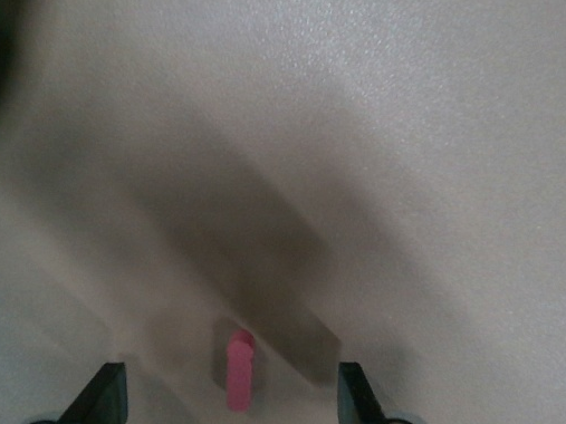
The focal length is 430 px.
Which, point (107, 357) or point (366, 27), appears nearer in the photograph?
point (366, 27)

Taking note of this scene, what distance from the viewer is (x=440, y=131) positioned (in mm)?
135

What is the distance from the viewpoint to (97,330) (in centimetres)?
15.3

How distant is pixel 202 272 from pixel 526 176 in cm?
10.8

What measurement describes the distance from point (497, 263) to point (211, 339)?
0.100 m

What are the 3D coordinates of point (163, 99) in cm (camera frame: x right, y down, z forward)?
(-3.7, -3.5, 13.3)

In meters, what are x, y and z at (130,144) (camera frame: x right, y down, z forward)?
(-0.049, -0.022, 0.136)

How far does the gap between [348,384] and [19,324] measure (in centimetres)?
11.9

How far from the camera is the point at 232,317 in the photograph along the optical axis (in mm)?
151

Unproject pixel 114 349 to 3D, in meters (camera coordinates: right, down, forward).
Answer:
(-0.062, 0.050, 0.154)

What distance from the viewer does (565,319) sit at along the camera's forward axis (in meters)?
0.150

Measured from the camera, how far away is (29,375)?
15.7cm

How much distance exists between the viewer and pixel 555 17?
12.8cm

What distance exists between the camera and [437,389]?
6.16 inches

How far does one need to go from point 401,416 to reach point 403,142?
0.099 m

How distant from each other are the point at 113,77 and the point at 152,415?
0.403ft

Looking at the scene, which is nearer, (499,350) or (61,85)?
(61,85)

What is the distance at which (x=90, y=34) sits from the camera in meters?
0.128

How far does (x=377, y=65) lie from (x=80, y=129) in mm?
95

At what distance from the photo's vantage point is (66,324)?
15.2 cm

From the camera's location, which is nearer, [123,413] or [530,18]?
[530,18]
